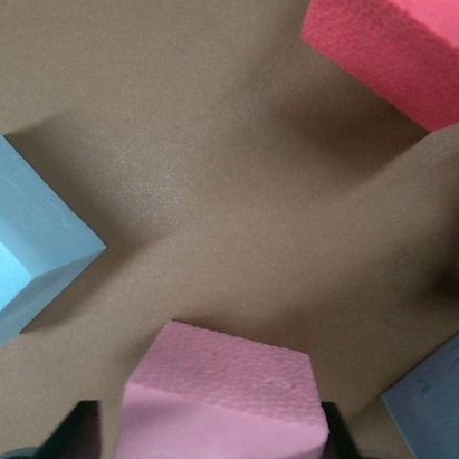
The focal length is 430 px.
Euclidean distance, fingertips → the pink block @ x=218, y=443?
(a) 62 millimeters (b) 28 millimeters (c) 42 millimeters (d) 19 millimeters
Answer: c
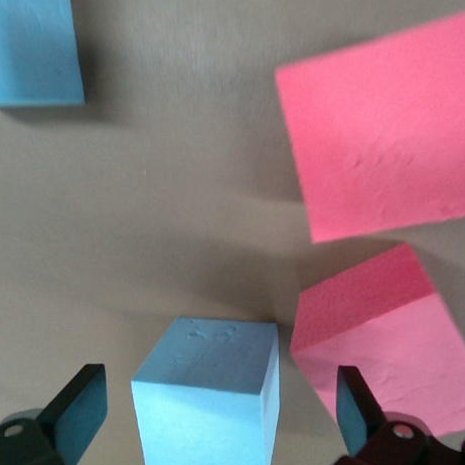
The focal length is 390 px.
Euclidean distance, fingertips → the light blue block @ x=207, y=398? Measure in millimeters.
Answer: 14 millimeters
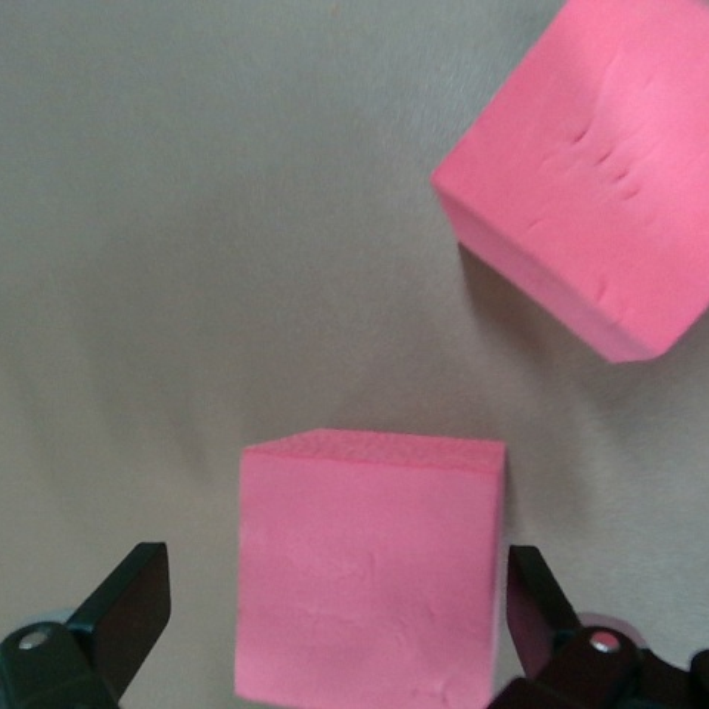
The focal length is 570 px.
Euclidean distance, fingertips → the red block @ x=370, y=585?
(a) 9 millimeters (b) 83 millimeters (c) 40 millimeters (d) 19 millimeters
Answer: c
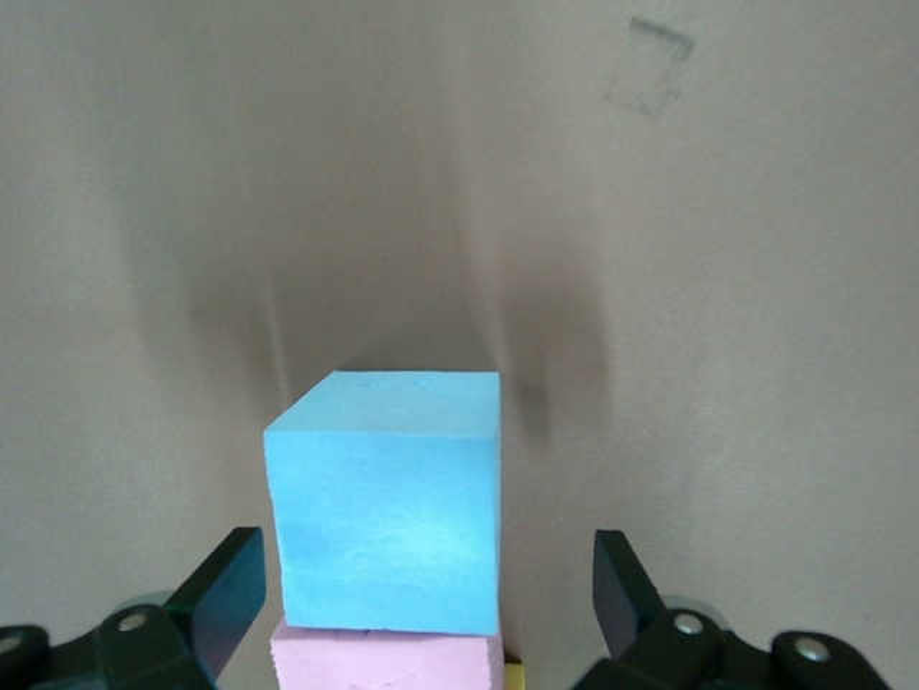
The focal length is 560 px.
Euclidean distance, fingertips → the light blue foam cube @ x=388, y=518?
(a) 17 millimeters (b) 7 millimeters (c) 28 millimeters (d) 11 millimeters
Answer: c
